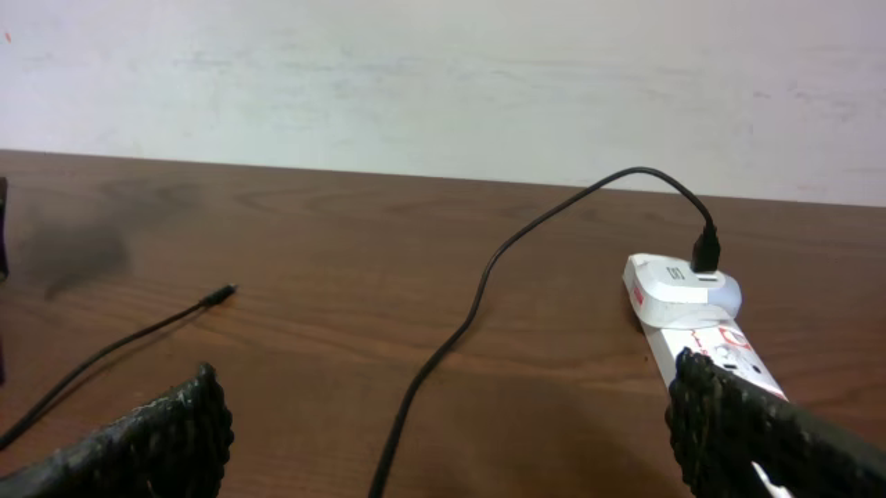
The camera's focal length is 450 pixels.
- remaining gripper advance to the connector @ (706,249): 0.22 meters
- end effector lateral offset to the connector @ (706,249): Right: 0.19 meters
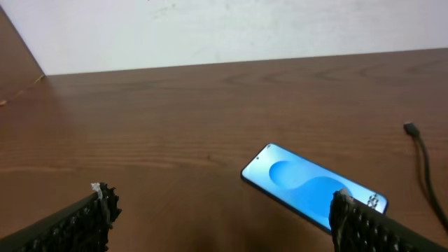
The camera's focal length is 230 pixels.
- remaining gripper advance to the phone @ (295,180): 0.15 meters
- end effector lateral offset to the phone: Right: 0.09 meters
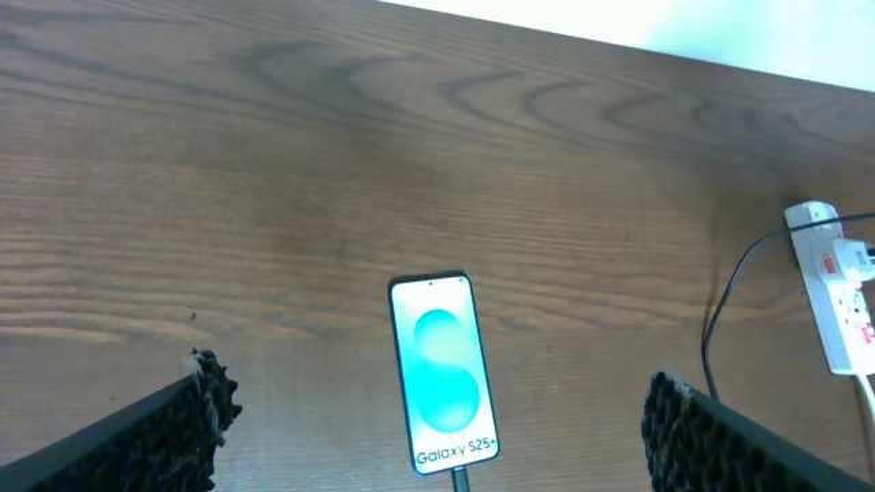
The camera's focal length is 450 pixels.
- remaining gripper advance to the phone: 0.23 meters
